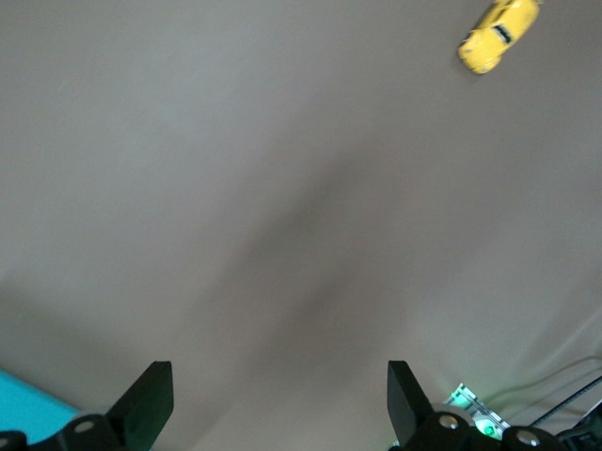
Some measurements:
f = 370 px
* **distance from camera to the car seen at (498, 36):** 41.8 centimetres
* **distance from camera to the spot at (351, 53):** 42.4 centimetres
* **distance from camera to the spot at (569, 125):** 50.0 centimetres
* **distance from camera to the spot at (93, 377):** 47.9 centimetres
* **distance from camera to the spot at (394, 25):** 42.4 centimetres
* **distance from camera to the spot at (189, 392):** 51.0 centimetres
